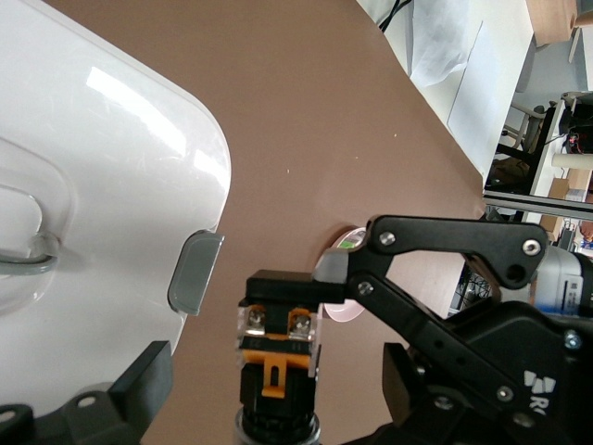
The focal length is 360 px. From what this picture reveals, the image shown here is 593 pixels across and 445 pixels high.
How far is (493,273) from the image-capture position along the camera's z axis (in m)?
0.147

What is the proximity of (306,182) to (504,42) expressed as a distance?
0.857 m

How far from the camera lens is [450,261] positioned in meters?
1.053

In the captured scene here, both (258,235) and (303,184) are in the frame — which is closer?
(258,235)

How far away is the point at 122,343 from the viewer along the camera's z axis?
0.243m

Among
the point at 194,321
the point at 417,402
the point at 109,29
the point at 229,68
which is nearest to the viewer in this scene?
the point at 417,402

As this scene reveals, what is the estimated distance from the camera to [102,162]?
8.28 inches

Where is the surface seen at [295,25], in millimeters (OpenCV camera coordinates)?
(-6, -268, 475)

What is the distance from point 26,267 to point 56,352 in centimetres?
7.4

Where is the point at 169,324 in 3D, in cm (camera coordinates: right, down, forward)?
(-9.6, 7.2, 26.4)

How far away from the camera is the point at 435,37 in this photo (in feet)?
2.367

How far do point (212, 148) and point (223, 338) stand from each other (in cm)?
32.4

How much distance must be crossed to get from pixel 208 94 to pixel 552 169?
188.0cm

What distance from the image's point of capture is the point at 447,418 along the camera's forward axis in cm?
9.7

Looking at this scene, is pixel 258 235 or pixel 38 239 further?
pixel 258 235

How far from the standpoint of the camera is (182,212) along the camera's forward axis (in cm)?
25.2

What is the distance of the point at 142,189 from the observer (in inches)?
9.05

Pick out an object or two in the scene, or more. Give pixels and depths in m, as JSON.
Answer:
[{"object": "switch", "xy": [278, 356], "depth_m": 0.144}]
